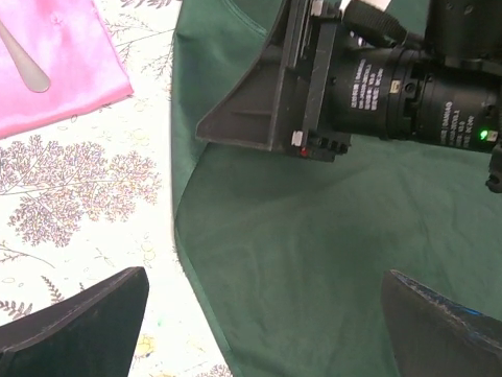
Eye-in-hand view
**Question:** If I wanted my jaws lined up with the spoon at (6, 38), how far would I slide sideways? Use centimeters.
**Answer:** left 20.7 cm

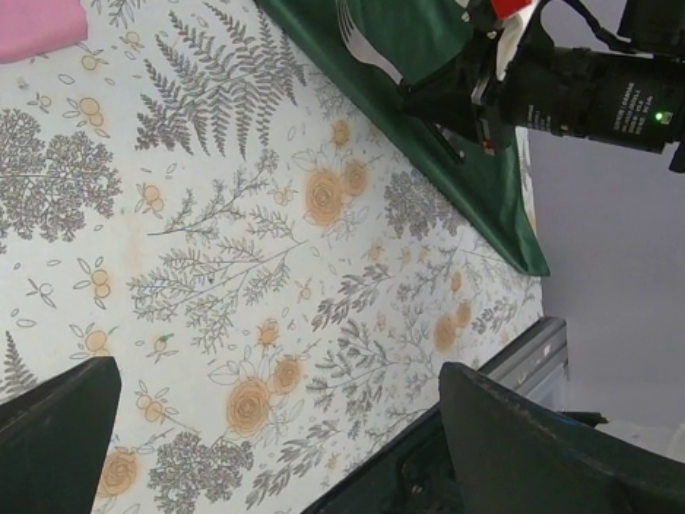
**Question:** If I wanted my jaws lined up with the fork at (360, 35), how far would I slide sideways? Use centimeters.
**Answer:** right 6.2 cm

